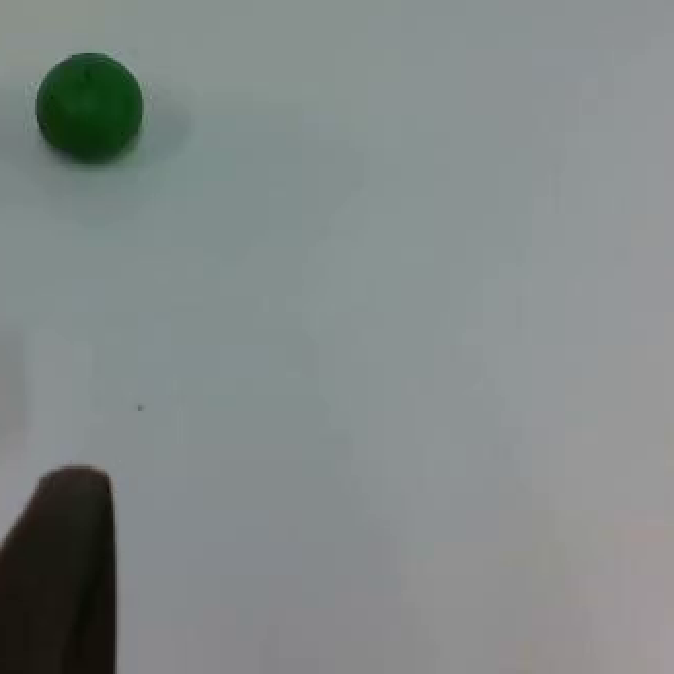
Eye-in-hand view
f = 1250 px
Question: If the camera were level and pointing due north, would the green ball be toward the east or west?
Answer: West

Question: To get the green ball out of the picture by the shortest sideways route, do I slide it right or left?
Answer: Left

